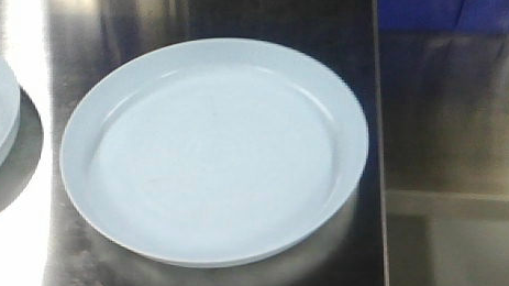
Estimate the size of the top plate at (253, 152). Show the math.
Physical size ~ 18.0 cm
Endpoints: (61, 152), (366, 152)
Size in the image = 366 - 61 = 305 px
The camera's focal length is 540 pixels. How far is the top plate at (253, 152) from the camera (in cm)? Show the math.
Depth = focal length * physical size / size in the image = 540 * 18.0 / 305 = 31.9 cm
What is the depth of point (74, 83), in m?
0.399
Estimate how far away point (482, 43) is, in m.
1.025
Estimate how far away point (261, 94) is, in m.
0.373
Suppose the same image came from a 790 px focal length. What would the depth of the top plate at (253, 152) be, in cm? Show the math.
Depth = focal length * physical size / size in the image = 790 * 18.0 / 305 = 46.6 cm
